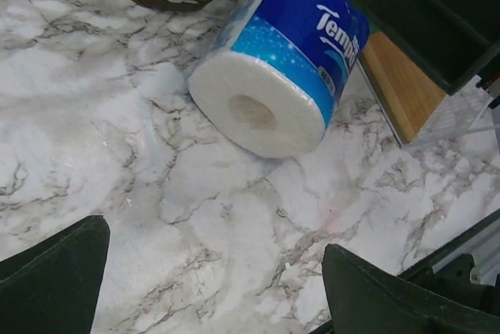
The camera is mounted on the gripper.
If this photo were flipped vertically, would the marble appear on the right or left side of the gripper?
Left
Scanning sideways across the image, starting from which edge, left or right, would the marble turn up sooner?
Left
